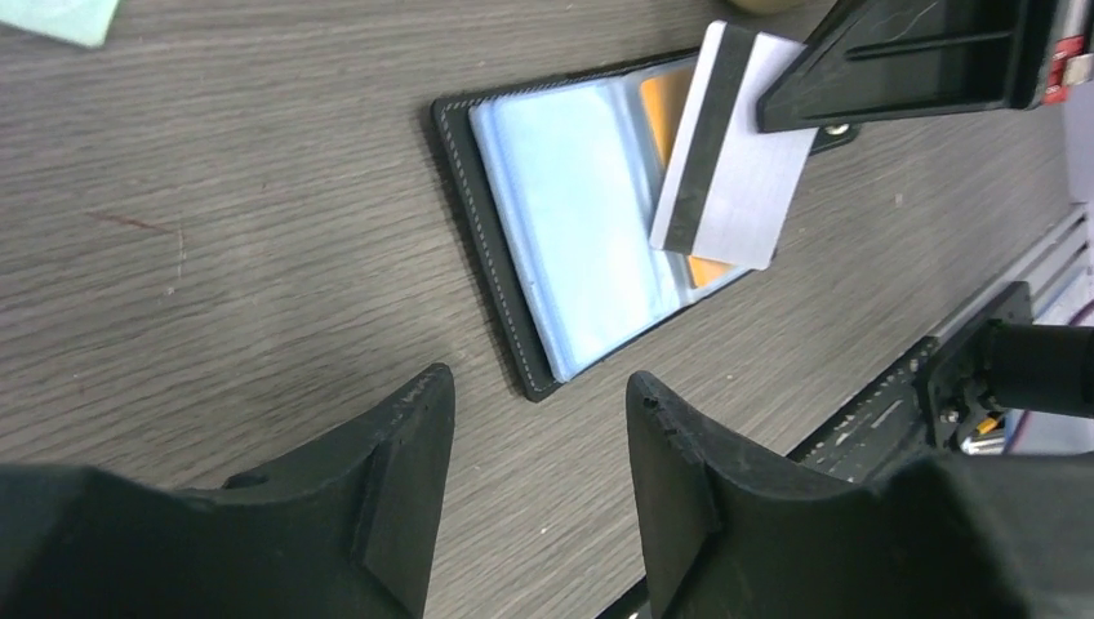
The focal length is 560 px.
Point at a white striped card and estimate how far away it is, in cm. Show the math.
Location: (723, 148)
Edges: (712, 260), (773, 35)
Size in the image = sqrt((773 - 712)^2 + (260 - 35)^2) = 233 px
Real size ≈ 8.6 cm
Depth = focal length * real size / size in the image = 560 * 8.6 / 233 = 20.7 cm
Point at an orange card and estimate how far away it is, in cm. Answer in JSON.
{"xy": [659, 110], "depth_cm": 21.7}
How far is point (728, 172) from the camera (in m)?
0.218
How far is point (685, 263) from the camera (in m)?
0.229
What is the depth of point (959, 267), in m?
0.406
